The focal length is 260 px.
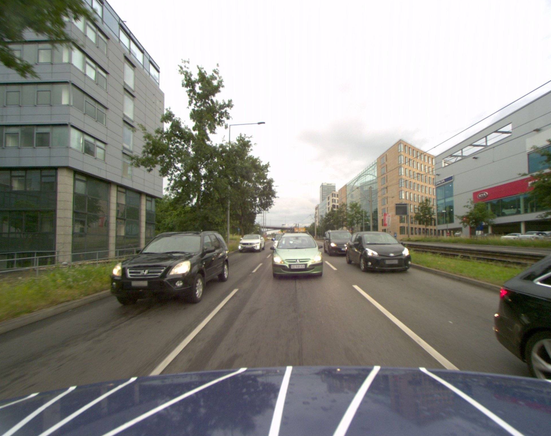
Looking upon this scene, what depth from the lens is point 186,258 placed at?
6305 mm

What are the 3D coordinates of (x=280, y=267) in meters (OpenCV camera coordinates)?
(0.18, 1.61, 8.30)

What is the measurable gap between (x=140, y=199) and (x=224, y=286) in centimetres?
2722

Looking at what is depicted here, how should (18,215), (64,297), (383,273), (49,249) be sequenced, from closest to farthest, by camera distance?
(64,297)
(383,273)
(49,249)
(18,215)

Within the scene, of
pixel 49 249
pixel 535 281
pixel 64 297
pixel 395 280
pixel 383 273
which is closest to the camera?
pixel 535 281

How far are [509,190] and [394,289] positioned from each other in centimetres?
4619

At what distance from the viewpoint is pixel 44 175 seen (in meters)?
24.1

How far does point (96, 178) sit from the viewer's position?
82.4 ft

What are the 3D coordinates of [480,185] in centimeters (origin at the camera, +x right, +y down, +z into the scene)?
(3683, -573, 4482)

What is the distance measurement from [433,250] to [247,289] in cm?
1858

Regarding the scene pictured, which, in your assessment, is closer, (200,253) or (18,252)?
(200,253)

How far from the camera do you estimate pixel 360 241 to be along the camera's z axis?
10.2 metres

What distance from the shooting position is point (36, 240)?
71.5 ft

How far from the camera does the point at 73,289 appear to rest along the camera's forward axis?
7248mm

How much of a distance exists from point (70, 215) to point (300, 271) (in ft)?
73.3

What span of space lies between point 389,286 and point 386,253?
67.4 inches

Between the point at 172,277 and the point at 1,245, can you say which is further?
the point at 1,245

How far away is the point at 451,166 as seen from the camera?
52922 millimetres

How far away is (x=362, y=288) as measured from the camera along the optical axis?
7156mm

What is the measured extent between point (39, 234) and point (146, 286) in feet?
76.2

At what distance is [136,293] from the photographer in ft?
16.8

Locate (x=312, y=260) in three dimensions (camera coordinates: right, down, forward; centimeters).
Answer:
(121, 138, 826)

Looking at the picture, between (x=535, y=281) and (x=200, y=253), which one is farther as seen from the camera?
(x=200, y=253)
